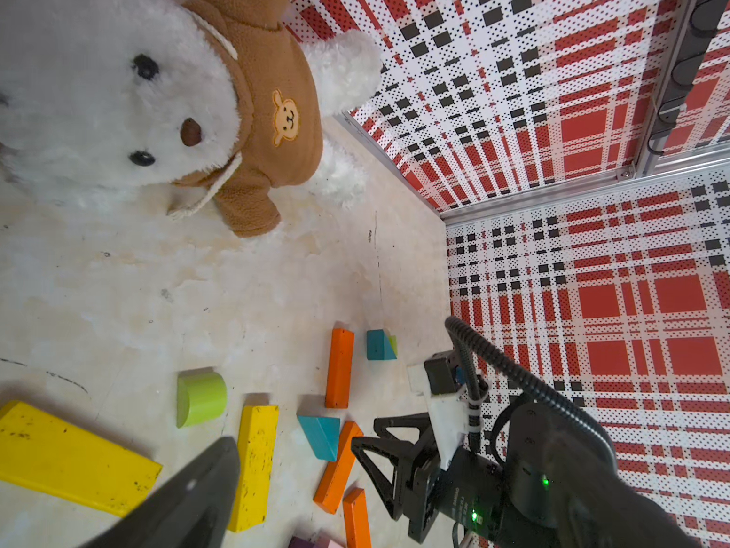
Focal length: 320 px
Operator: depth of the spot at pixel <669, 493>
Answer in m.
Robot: roughly 0.540 meters
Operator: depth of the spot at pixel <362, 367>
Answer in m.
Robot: roughly 0.450 meters
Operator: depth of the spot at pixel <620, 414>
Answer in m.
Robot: roughly 0.601 meters
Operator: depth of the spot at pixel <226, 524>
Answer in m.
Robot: roughly 0.095 meters
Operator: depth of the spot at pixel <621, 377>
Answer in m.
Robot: roughly 0.611 meters
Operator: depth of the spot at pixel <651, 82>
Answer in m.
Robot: roughly 0.442 meters
